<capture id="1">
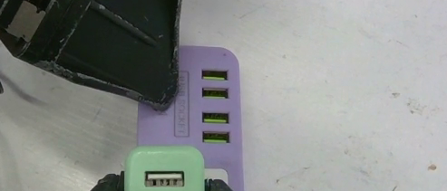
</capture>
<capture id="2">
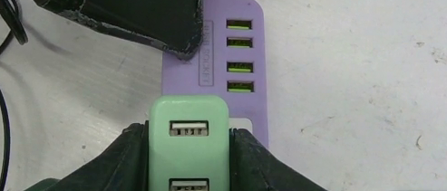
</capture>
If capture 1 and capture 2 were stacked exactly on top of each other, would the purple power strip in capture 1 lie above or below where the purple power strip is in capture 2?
below
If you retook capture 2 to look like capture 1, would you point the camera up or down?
up
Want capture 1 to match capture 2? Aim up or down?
down
